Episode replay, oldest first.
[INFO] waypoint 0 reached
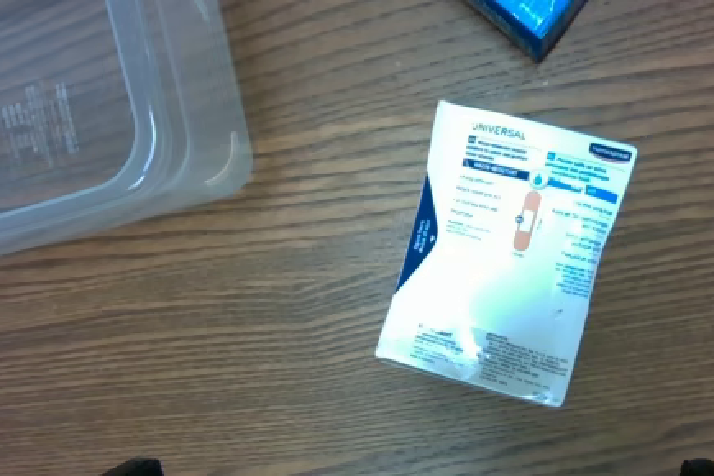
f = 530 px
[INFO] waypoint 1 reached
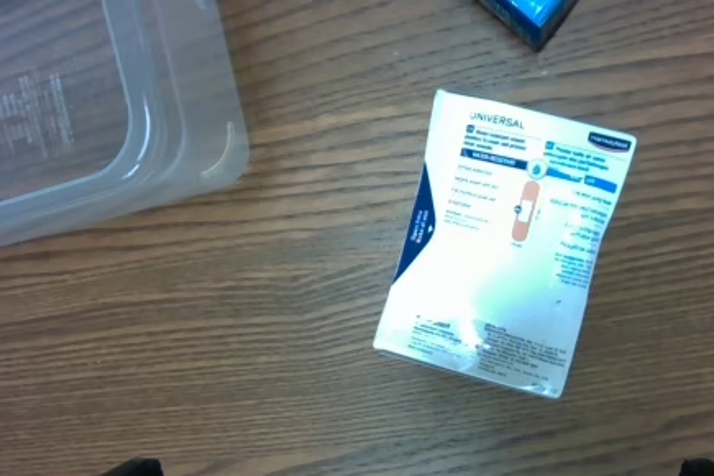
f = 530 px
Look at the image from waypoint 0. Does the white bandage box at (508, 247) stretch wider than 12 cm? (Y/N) N
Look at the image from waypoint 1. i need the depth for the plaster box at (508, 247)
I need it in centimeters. ~20.9 cm
